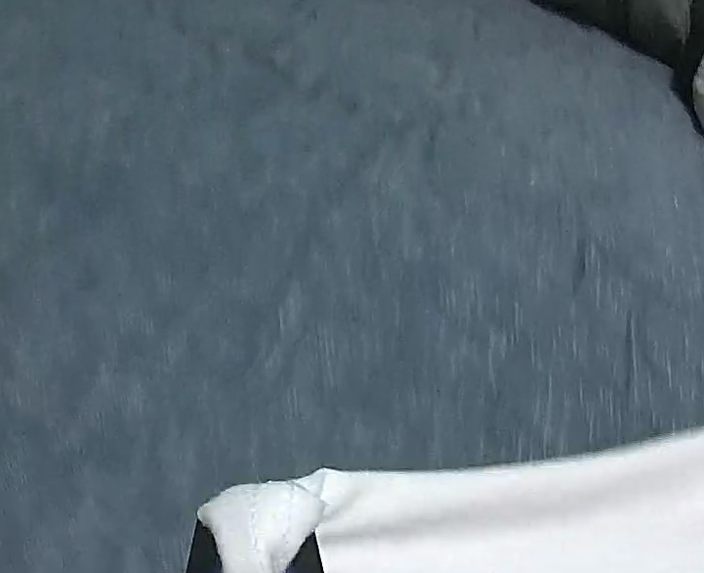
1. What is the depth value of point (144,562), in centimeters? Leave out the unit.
16.7
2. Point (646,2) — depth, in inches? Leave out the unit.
25.4
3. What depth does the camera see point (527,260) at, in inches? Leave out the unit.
13.1
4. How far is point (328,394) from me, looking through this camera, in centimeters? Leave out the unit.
23.4
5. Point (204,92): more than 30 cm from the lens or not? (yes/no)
yes
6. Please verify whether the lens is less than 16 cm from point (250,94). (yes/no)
no
